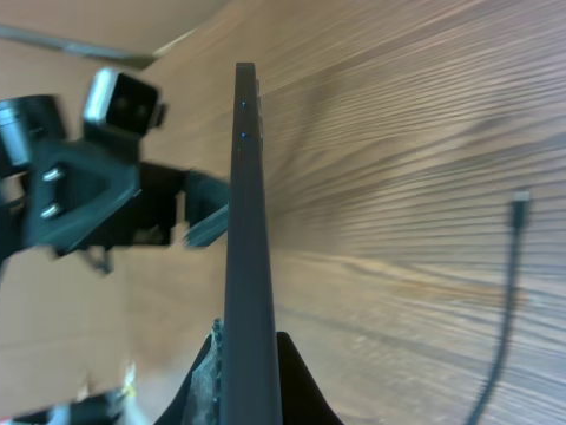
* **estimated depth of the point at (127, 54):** 34.8 in
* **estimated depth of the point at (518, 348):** 11.7 in
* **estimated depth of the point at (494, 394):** 12.2 in
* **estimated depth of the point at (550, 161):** 11.0 in
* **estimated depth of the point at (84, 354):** 34.9 in
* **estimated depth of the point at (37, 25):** 30.6 in
